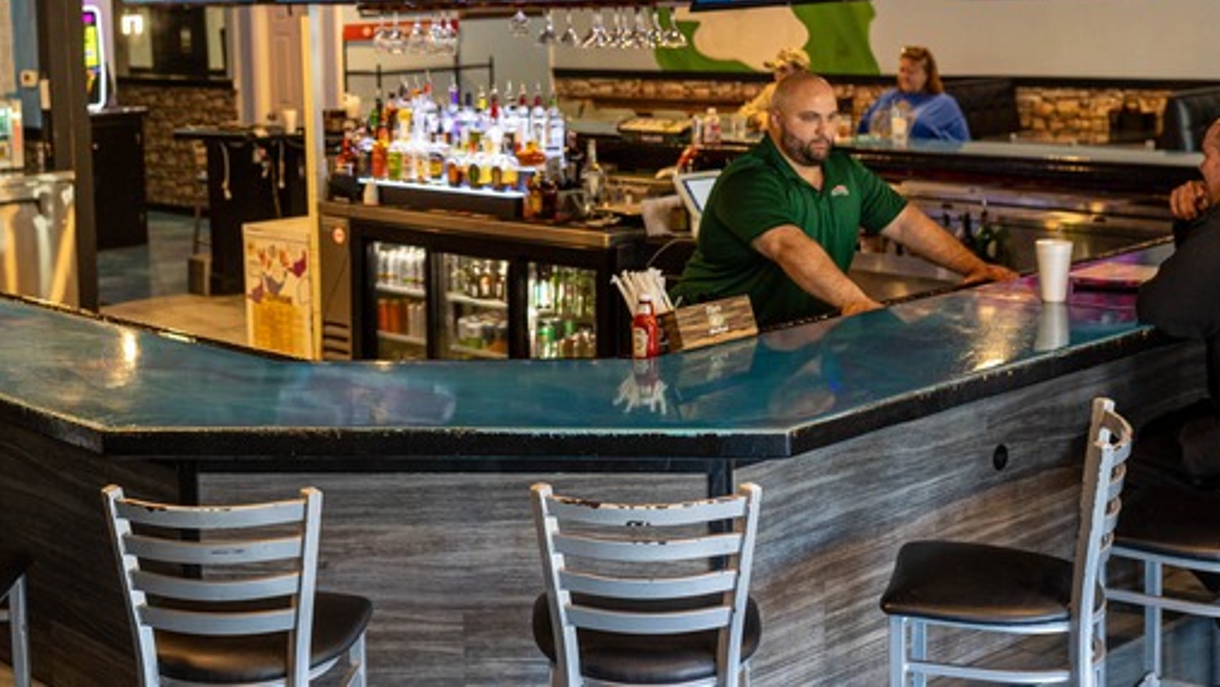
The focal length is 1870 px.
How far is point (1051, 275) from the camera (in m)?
5.117
